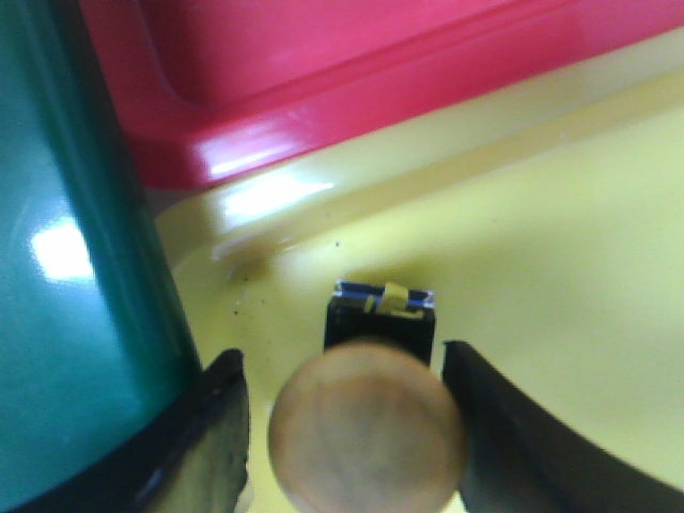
- Guess how far the spot at (58,208) is from the lens. (Unit: inches)
- 4.2 inches
- Compare the spot at (375,92) with the spot at (273,32): which one is closer to the camera?
- the spot at (375,92)
- Compared with the spot at (306,467), is the spot at (671,355) closer to the camera? Write 1 for yes and 0 for no.
- 0
- Distance from camera: which is greater, the spot at (66,397) or the spot at (246,308)?
- the spot at (246,308)
